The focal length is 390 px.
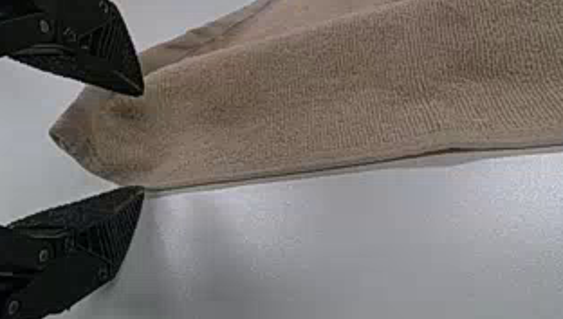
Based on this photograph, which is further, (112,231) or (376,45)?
(376,45)

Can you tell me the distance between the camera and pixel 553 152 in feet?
0.517

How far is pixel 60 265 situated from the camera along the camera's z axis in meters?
0.131

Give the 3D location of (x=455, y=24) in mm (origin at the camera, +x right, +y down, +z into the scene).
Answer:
(91, -71, 200)

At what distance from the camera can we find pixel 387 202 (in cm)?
16.1

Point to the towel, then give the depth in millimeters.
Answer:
(331, 96), 208 millimeters

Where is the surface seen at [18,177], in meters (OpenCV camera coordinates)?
(-0.168, 0.011, 0.248)

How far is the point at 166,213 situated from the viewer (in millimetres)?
190

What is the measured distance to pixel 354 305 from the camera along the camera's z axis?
13.4 centimetres

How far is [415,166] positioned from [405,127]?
0.075 feet

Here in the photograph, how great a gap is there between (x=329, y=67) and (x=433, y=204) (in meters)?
0.096

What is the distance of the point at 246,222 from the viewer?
17.3cm

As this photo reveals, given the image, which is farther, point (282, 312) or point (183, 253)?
point (183, 253)

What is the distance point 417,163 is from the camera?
17.2 cm

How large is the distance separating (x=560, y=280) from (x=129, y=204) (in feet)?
0.544

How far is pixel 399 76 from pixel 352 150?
5.1 centimetres

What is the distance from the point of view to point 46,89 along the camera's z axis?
1.136 ft

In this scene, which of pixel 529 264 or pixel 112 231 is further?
pixel 112 231
